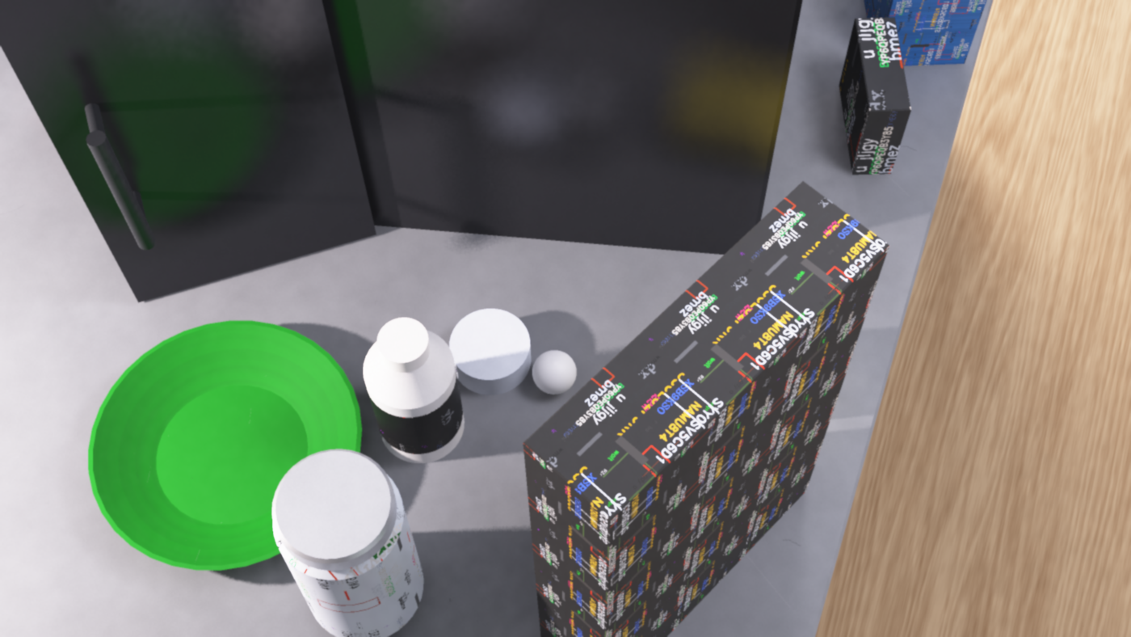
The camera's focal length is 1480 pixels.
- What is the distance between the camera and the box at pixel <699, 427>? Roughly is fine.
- 644 millimeters
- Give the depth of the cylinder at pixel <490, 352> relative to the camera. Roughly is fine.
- 978 millimeters
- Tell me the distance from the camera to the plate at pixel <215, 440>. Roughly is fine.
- 970 millimeters
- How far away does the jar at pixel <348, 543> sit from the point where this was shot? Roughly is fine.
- 790 millimeters
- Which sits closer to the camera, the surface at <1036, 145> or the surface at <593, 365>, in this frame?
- the surface at <593, 365>
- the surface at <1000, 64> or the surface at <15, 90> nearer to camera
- the surface at <15, 90>
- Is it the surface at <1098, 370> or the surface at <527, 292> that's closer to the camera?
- the surface at <527, 292>
